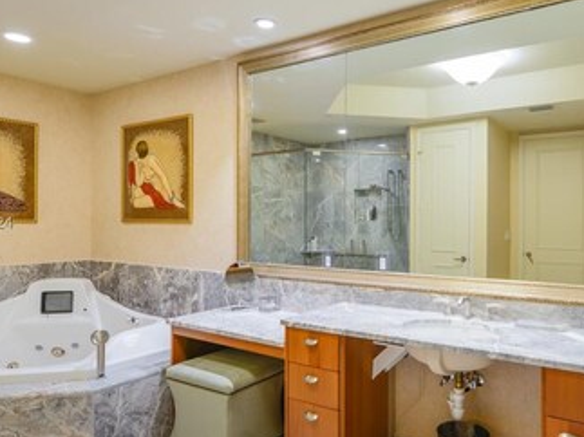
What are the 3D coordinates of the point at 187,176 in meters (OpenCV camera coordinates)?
(-0.76, -0.33, 3.68)

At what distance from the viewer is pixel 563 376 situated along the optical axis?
4.89 ft

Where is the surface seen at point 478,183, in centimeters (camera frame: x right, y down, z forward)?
(102, -19, 230)

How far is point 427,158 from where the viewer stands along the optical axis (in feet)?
8.29

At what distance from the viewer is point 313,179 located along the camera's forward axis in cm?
321

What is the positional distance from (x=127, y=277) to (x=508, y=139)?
3313 millimetres

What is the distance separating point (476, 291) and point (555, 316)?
0.40 meters

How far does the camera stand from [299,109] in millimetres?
3201

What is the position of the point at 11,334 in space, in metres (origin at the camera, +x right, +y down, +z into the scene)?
(-2.03, 0.87, 3.73)

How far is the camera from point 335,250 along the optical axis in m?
2.99

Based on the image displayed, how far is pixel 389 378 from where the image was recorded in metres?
2.56

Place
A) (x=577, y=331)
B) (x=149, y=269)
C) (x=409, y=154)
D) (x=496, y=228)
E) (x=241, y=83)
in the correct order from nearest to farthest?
1. (x=577, y=331)
2. (x=496, y=228)
3. (x=409, y=154)
4. (x=241, y=83)
5. (x=149, y=269)

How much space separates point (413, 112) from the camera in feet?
8.50

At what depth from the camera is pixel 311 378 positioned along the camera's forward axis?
2.24 m

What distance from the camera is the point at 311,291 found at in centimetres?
290

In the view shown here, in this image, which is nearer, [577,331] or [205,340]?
[577,331]

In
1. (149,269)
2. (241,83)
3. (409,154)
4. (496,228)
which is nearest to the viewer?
(496,228)

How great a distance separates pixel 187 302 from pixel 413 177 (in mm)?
2063

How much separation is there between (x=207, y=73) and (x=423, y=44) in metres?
1.74

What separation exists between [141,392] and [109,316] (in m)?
1.20

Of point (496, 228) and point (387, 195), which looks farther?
point (387, 195)

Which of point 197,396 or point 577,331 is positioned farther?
point 197,396

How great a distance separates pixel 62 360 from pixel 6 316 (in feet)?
1.74
